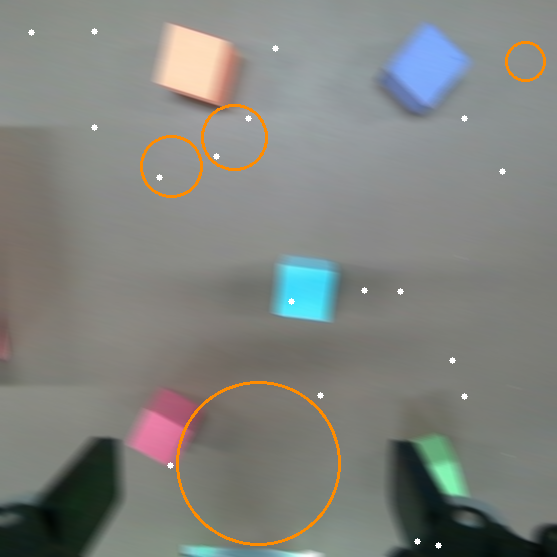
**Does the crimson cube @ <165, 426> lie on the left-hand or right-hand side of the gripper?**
left

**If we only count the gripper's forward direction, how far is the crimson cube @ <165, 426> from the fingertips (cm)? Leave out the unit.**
38.1

